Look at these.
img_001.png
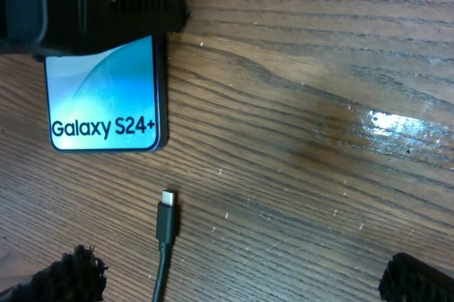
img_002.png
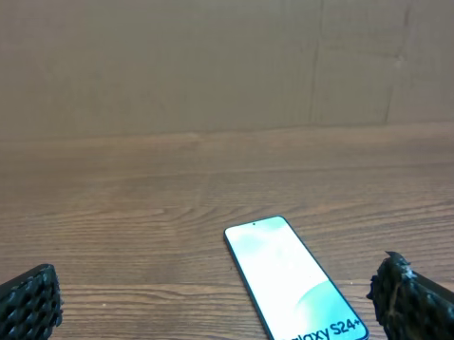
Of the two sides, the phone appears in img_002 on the right.
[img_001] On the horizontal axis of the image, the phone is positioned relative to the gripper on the left.
